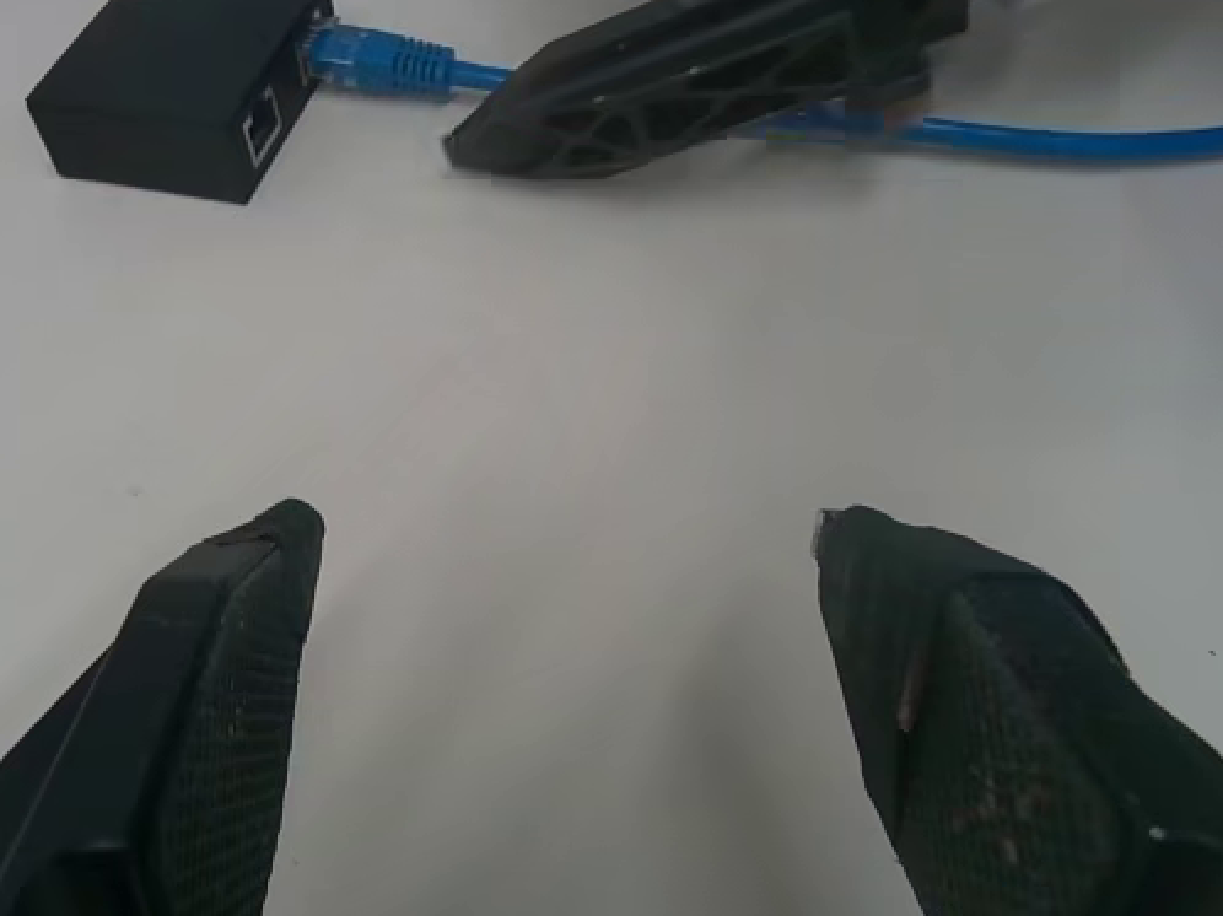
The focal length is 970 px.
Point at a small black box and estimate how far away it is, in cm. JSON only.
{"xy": [178, 97], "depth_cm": 18.7}
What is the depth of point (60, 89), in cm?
19.1
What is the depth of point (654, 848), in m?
0.121
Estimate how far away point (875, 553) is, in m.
0.088
